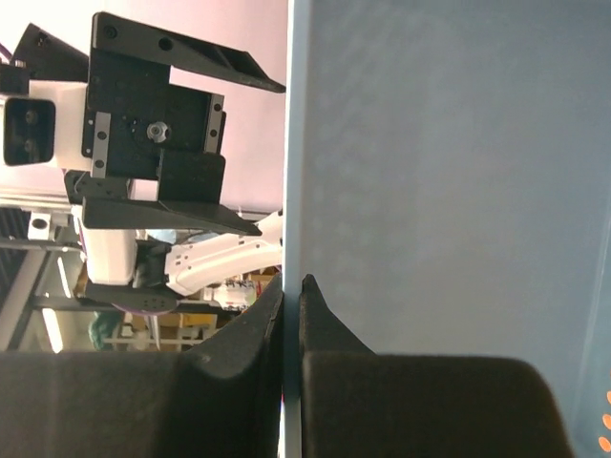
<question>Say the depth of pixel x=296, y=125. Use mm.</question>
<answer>It's 124 millimeters away.</answer>
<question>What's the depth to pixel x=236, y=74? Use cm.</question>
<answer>25.4 centimeters from the camera.</answer>
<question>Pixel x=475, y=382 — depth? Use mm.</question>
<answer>It's 33 millimeters away.</answer>
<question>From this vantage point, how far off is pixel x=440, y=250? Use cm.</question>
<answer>Looks like 21.4 centimeters.</answer>
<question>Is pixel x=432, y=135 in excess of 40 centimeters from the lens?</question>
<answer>no</answer>
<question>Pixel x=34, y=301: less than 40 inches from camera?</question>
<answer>no</answer>
